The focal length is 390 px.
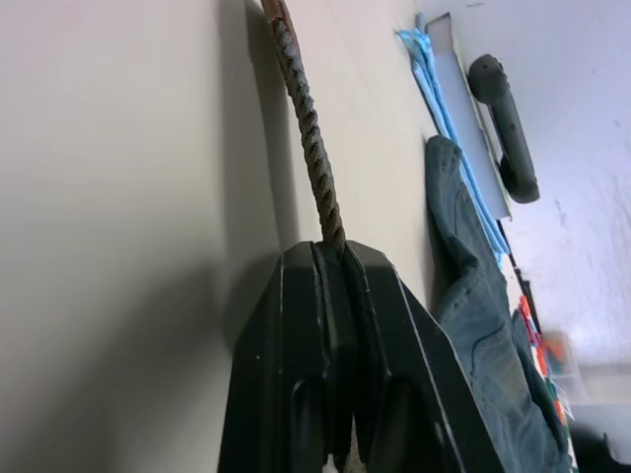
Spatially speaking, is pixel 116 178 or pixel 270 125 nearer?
pixel 116 178

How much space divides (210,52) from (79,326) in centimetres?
8.2

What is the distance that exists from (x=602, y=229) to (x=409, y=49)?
1.909ft

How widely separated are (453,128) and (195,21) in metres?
0.372

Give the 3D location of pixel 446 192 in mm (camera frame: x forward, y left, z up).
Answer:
(296, -101, 34)

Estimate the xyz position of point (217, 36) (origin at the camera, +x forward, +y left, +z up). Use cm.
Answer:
(11.5, 2.9, 6.0)

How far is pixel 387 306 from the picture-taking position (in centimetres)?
6.5

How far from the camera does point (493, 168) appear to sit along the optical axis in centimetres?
48.1

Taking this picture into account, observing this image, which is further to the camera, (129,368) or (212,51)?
(212,51)

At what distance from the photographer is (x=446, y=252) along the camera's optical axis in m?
0.286

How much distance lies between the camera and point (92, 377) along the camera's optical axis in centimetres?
6.6

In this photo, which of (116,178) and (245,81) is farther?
(245,81)

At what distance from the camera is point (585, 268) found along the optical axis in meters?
0.761

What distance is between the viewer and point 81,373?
65 millimetres

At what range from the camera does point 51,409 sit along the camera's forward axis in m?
0.061

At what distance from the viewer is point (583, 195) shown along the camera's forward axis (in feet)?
2.225

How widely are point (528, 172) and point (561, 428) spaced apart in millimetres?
317

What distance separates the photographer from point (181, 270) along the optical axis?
0.276 feet

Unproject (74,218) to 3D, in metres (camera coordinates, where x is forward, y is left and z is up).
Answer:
(0.070, 0.043, 0.003)

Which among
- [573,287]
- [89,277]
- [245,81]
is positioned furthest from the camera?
[573,287]

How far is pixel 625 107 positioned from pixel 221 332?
0.721m

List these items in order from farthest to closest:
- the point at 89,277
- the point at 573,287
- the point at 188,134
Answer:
1. the point at 573,287
2. the point at 188,134
3. the point at 89,277

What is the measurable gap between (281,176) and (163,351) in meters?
0.066
